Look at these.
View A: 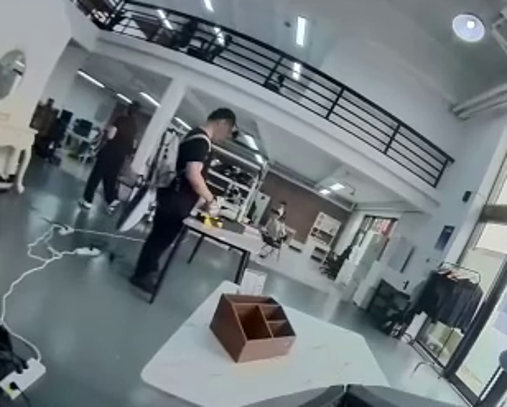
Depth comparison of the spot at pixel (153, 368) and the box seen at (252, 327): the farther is the box seen at (252, 327).
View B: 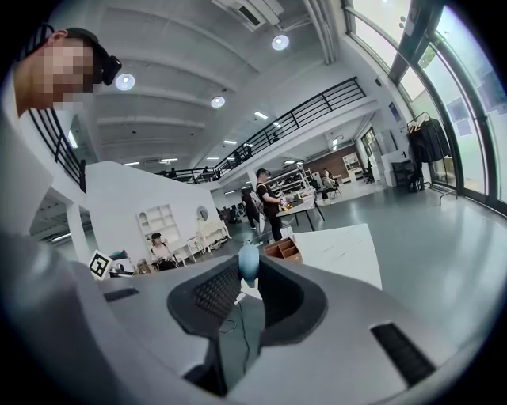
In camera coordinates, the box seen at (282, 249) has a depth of 0.73 m.
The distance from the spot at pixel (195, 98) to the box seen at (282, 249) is 6.45 m.
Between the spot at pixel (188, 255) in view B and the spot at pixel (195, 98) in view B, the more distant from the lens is the spot at pixel (195, 98) in view B.
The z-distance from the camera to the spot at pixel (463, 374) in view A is 1.89 m.
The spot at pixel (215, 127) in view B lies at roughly 6.09 m from the camera.
